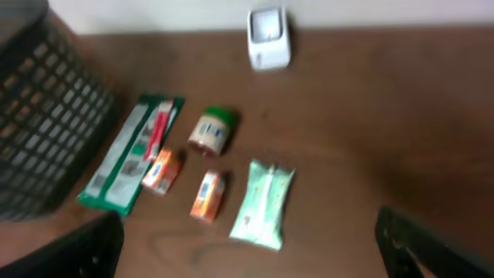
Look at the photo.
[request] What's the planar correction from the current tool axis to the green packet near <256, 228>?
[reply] You'd move 18 mm right and 231 mm down.
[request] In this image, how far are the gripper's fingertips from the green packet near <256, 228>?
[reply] The green packet near <256, 228> is 330 mm away.
